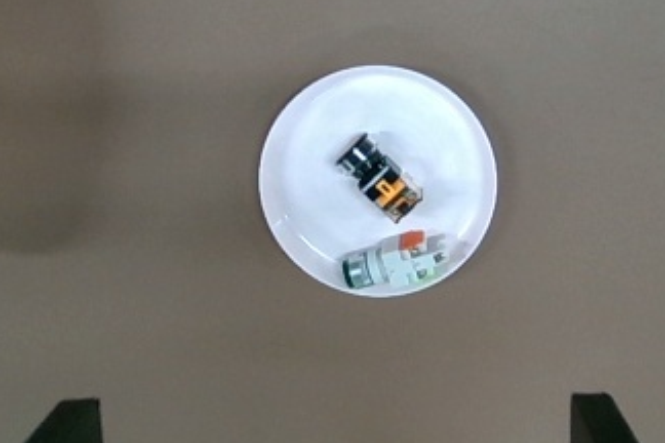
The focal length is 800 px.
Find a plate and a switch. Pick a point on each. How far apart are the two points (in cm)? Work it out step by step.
Plate: at (313, 181), depth: about 63.5 cm
Switch: at (384, 175), depth: about 60.1 cm
Gap across the image: about 5.8 cm
Depth gap = 63.5 - 60.1 = 3.4 cm
Straight-line distance = sqrt(gap across the image^2 + depth gap^2) = sqrt(5.8^2 + 3.4^2) = 6.7 cm
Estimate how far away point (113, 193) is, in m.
0.65
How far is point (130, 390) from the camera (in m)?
0.68
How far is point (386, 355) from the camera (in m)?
0.66
